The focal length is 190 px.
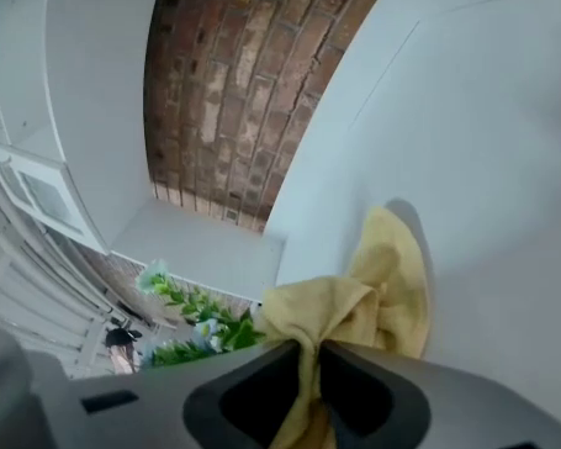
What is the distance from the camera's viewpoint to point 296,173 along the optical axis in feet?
1.54

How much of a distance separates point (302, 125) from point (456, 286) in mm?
480

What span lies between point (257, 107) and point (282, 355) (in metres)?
0.52

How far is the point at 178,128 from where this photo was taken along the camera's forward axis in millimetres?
512

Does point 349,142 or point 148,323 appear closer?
point 349,142

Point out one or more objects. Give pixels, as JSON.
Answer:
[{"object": "bunched yellow cloth", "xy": [370, 297]}, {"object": "plant", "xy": [200, 323]}]

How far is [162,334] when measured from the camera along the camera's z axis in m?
2.38

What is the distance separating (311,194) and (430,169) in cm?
37.2

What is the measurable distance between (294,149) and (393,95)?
12.45 inches

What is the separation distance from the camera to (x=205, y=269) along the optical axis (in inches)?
20.26

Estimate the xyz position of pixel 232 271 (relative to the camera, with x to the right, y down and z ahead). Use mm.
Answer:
(-143, 137, 534)

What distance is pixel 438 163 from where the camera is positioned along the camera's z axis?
10.9 cm

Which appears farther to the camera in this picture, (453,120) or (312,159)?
(312,159)

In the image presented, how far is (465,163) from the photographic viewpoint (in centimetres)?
8.4

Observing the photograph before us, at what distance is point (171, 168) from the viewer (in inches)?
24.16

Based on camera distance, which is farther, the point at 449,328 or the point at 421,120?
the point at 421,120

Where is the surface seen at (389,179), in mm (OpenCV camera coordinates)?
(109, -49, 171)

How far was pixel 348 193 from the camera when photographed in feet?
0.86
